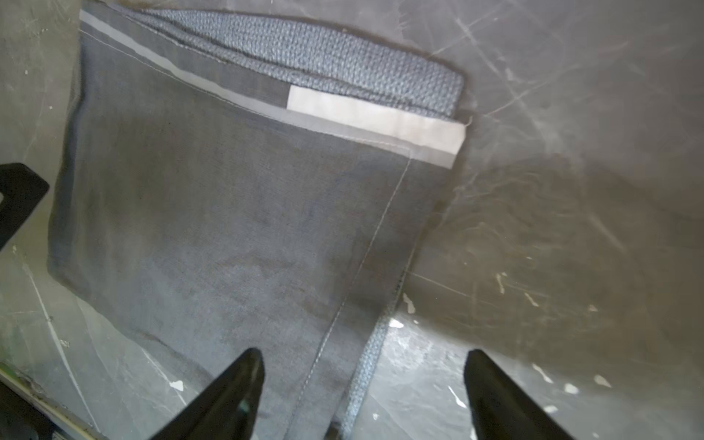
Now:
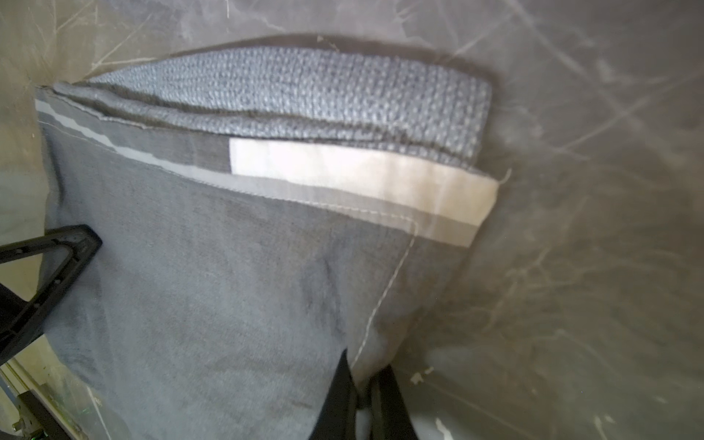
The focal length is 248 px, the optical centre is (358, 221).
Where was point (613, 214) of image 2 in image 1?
[510, 153]
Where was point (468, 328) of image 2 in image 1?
[429, 227]
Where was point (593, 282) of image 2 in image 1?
[499, 192]
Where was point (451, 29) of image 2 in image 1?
[431, 38]
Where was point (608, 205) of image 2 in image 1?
[508, 148]
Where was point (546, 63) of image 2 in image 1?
[481, 66]
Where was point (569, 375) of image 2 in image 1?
[485, 250]
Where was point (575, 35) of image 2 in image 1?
[495, 53]
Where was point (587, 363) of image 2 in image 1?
[494, 241]
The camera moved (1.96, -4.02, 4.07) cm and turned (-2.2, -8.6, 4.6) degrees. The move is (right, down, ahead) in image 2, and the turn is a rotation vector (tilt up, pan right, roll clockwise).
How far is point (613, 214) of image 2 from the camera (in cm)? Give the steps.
Match in image 1: (510, 153)
Lens distortion: small
Corrected for the turn = (510, 153) rotated by (2.2, 8.6, -4.6) degrees = (562, 119)
Shift in y = 119 - 214 = -95 px
Pixels from centre = 119 - 221 = -102 px
Depth = (focal length * move down - pixels from centre * move ahead) / shift = (248 * (-4.02) - (-102) * 4.07) / (-95) = (-996.96 - (-415.14)) / (-95) = -581.82 / (-95) = 6.1 cm
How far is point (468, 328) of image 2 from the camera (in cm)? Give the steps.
Match in image 1: (429, 227)
Lens distortion: small
Corrected for the turn = (429, 227) rotated by (2.2, 8.6, -4.6) degrees = (471, 210)
Shift in y = 210 - 328 = -118 px
Pixels from centre = 210 - 221 = -11 px
Depth = (focal length * move down - pixels from centre * move ahead) / shift = (248 * (-4.02) - (-11) * 4.07) / (-118) = (-996.96 - (-44.77)) / (-118) = -952.19 / (-118) = 8.1 cm
